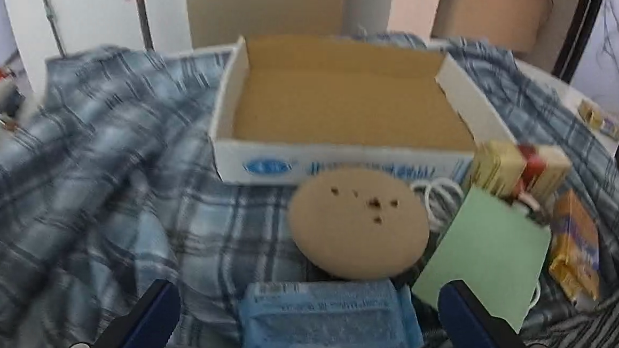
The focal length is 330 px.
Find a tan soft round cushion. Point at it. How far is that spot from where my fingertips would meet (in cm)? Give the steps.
Where the fingertips would meet: at (309, 274), depth: about 13.1 cm
Tan soft round cushion: at (358, 223), depth: about 17.7 cm
Forward = object depth - fingertip depth = 17.7 - 13.1 = 4.6 cm
Right of the fingertips: about 2.7 cm
Down from the fingertips: about -1.6 cm
Straight-line distance = sqrt(forward^2 + right^2 + down^2) = sqrt(4.6^2 + 2.7^2 + (-1.6)^2) = 5.6 cm
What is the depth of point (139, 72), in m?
0.338
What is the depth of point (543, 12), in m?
1.276
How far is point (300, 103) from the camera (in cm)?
30.8
